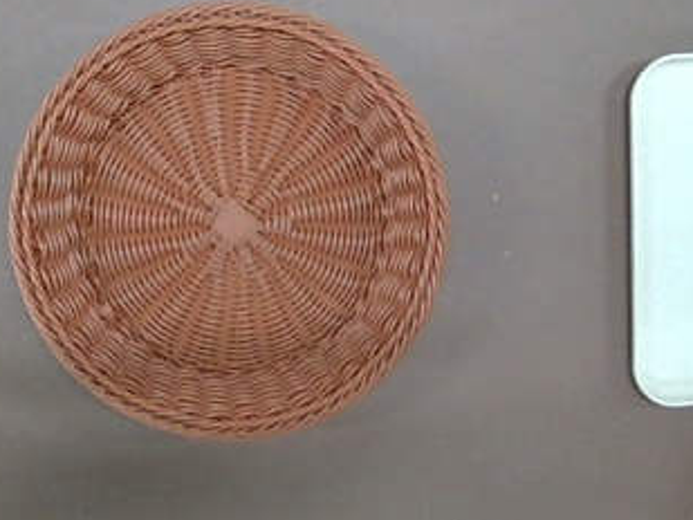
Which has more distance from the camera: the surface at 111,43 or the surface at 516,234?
surface at 516,234
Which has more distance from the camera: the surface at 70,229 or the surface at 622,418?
surface at 622,418
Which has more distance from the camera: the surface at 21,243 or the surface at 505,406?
surface at 505,406
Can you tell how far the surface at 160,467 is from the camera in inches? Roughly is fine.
25
